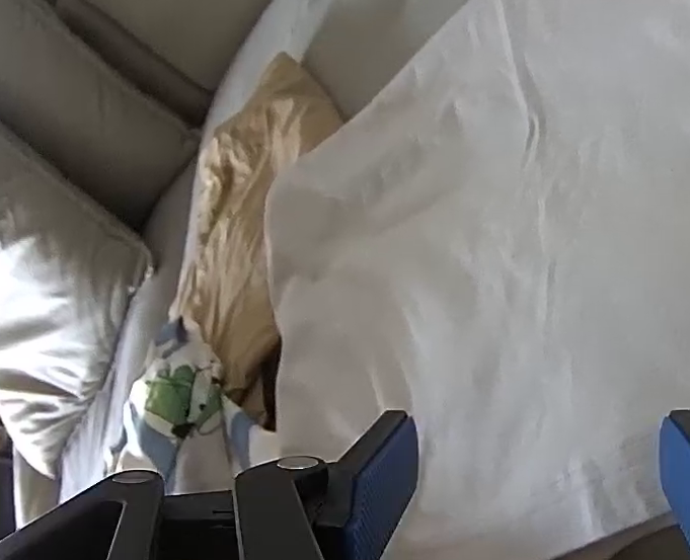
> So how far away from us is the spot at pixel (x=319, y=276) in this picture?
About 359 mm
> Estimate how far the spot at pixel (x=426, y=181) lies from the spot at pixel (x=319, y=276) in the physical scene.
About 76 mm
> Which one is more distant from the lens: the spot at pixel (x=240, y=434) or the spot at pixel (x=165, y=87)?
The spot at pixel (x=165, y=87)
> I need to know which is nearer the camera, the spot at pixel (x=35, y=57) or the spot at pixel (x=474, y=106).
The spot at pixel (x=474, y=106)
